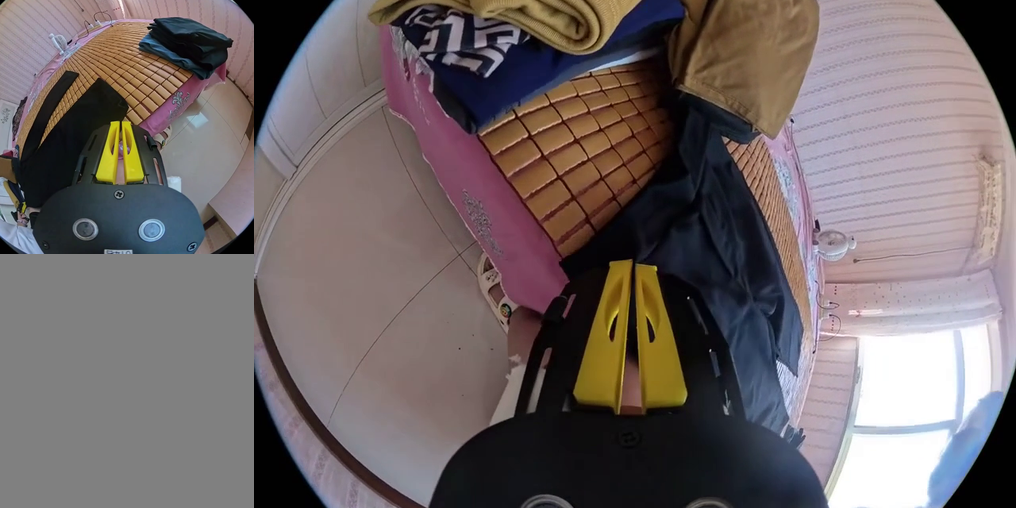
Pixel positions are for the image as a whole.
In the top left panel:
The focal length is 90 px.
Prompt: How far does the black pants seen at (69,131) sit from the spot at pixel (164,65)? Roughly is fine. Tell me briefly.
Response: Around 40 centimeters.

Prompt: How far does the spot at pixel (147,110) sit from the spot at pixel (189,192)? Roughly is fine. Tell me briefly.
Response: Around 78 centimeters.

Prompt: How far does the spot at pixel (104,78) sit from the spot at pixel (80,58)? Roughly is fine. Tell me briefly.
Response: Around 38 centimeters.

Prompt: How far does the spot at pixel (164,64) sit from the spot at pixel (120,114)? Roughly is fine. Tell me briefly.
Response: Around 22 centimeters.

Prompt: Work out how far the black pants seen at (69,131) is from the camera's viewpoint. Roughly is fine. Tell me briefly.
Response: 29 centimeters.

